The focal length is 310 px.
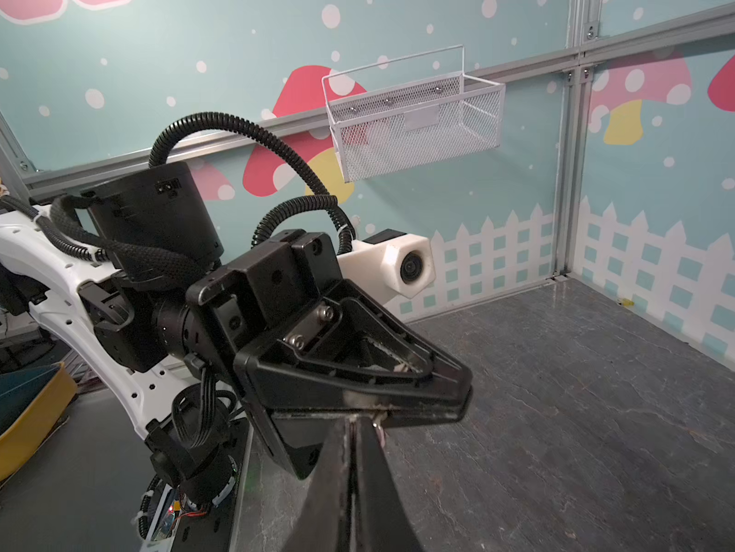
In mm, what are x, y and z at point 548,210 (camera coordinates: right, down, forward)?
(415, -142, 729)

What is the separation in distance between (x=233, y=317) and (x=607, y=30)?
76.3 centimetres

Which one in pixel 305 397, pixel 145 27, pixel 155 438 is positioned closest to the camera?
pixel 305 397

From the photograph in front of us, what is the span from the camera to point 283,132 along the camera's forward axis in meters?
0.526

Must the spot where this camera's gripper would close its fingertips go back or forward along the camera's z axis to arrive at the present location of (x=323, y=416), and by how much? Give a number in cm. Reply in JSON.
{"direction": "forward", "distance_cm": 2.4}

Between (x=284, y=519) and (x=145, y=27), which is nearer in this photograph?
(x=284, y=519)

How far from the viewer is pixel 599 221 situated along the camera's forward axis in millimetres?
663

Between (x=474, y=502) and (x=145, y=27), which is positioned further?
(x=145, y=27)

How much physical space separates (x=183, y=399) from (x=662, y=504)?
532mm

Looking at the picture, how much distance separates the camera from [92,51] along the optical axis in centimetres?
45.3

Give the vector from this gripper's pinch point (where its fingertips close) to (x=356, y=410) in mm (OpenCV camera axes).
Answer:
(1, 0, 21)

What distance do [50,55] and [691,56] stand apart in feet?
3.147

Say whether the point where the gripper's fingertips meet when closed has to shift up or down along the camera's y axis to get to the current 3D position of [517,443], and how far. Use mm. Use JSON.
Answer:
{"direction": "down", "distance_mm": 161}

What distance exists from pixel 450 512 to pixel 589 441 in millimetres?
200

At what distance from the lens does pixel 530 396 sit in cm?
48.3

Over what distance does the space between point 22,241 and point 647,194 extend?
871 millimetres

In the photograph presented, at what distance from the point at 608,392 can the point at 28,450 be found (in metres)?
0.929

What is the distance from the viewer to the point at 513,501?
37.4cm

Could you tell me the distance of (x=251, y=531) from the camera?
389 mm

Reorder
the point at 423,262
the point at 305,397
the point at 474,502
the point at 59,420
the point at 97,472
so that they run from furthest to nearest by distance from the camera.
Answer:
the point at 59,420 → the point at 97,472 → the point at 474,502 → the point at 423,262 → the point at 305,397

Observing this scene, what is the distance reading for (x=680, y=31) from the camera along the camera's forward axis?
1.448 ft

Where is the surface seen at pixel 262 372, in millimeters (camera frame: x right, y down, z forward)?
(-41, 35, 118)

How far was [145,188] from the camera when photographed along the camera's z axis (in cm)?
15.8

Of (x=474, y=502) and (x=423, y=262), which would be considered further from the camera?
(x=474, y=502)

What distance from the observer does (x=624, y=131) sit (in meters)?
0.569

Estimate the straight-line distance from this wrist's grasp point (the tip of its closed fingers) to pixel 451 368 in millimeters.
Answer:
46

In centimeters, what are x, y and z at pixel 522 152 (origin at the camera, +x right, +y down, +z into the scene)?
(32.5, -24.6, 65.9)
